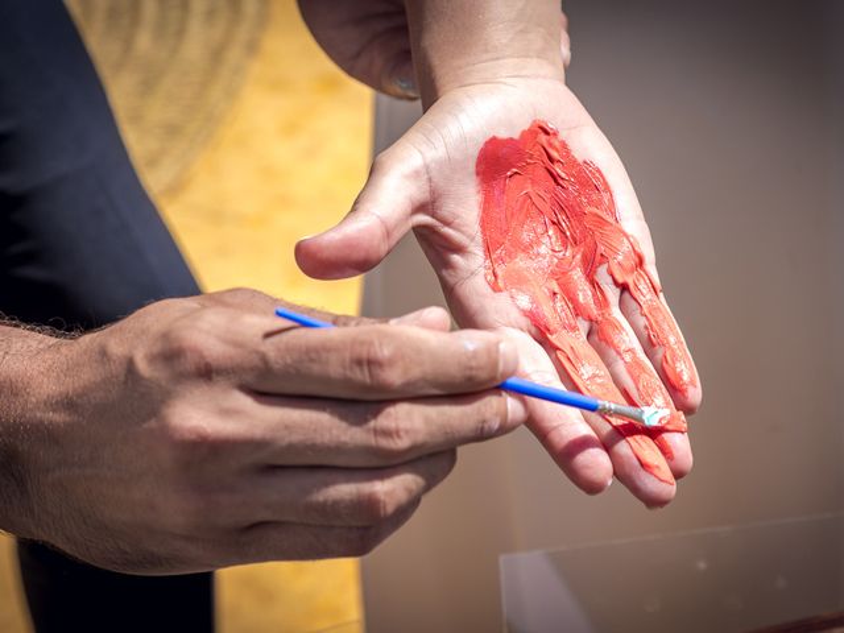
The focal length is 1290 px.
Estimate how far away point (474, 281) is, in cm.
58.5
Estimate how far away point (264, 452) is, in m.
0.413
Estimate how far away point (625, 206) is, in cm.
63.9
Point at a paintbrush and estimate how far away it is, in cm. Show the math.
Location: (534, 387)
Edges: (276, 313), (663, 421)
Apparent size = sqrt((663 - 276)^2 + (421 - 313)^2) = 402 px
Real size ≈ 14.5 cm
Depth = focal length * real size / apparent size = 1290 * 14.5 / 402 = 46.5 cm
